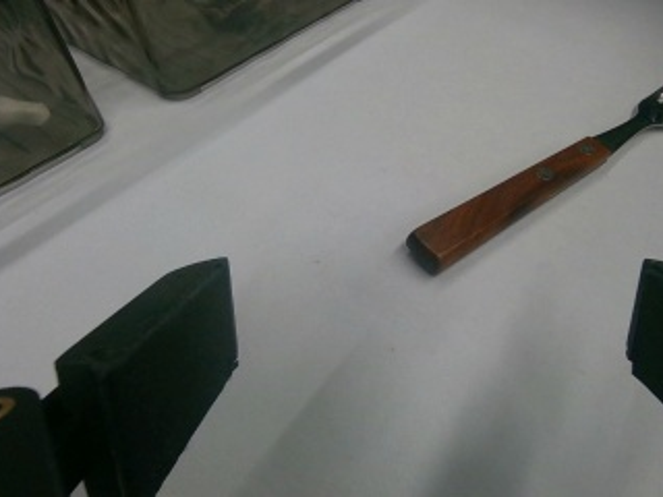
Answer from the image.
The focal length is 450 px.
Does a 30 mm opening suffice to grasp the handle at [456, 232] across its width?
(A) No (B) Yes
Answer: B
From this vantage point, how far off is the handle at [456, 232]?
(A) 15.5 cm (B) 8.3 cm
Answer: A
